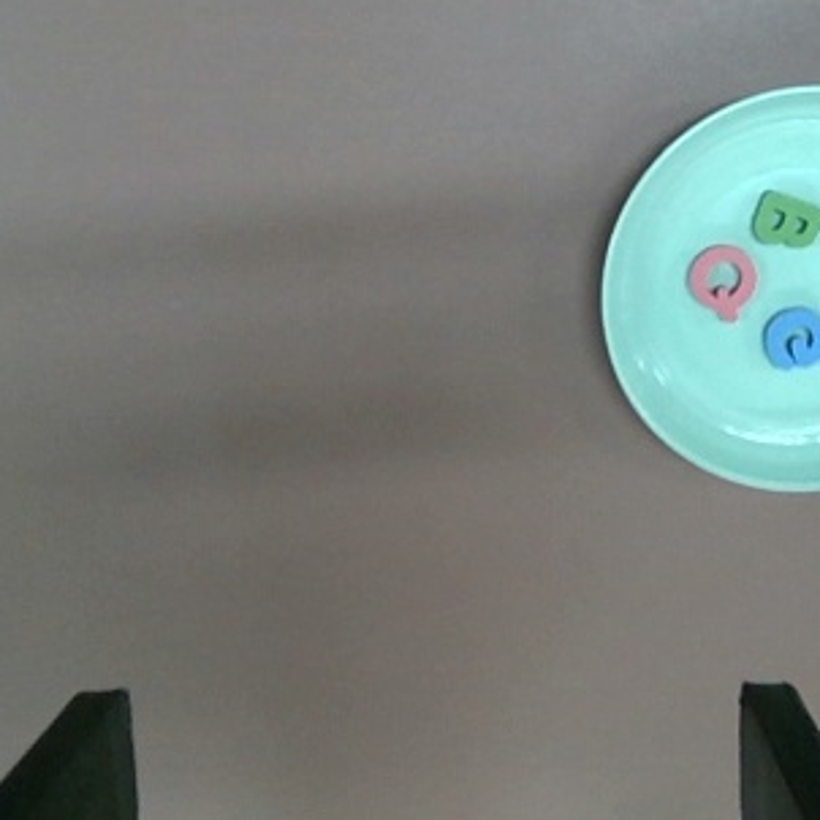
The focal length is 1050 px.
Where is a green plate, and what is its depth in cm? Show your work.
Position in the image: (810, 278)
Endpoints: (810, 88), (810, 490)
Apparent span = 490 − 88 = 402 px
True span ≈ 19.7 cm
Distance = focal length × true span / apparent span = 1050 × 19.7 / 402 = 51.5 cm
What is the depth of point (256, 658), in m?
0.584
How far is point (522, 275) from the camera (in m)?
0.529
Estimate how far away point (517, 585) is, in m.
0.567
